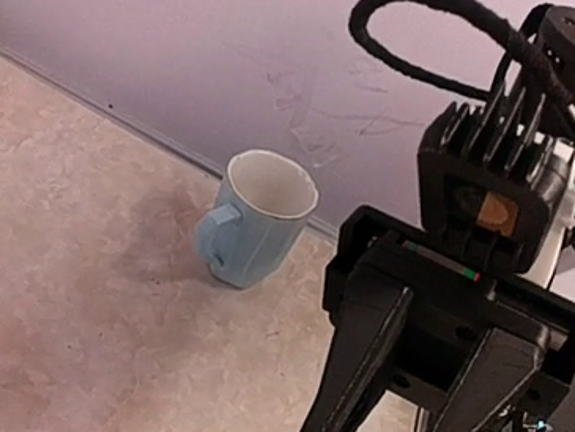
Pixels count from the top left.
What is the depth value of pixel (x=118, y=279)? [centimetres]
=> about 48.0 centimetres
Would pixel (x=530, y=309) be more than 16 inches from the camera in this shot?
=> no
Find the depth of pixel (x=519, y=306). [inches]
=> about 6.9 inches
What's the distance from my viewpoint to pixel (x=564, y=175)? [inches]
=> about 4.4 inches
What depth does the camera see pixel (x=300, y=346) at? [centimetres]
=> about 50.3 centimetres
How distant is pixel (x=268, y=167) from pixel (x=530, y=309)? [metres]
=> about 0.348 metres
